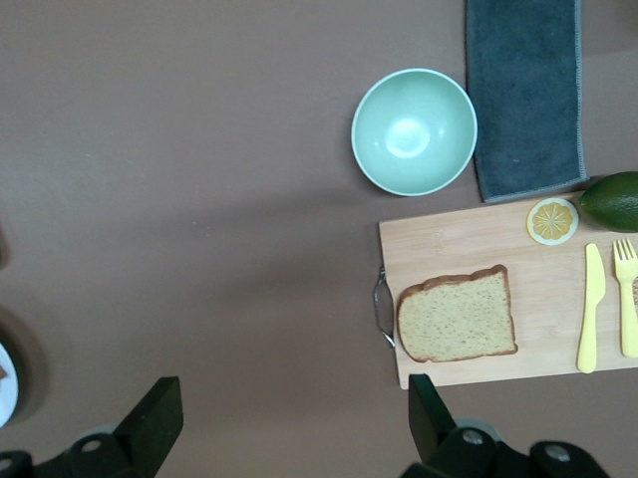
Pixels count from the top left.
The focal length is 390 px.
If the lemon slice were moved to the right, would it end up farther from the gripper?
yes
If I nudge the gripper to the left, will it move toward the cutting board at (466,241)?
no
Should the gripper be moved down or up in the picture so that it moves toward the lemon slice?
up
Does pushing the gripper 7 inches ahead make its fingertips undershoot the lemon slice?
yes
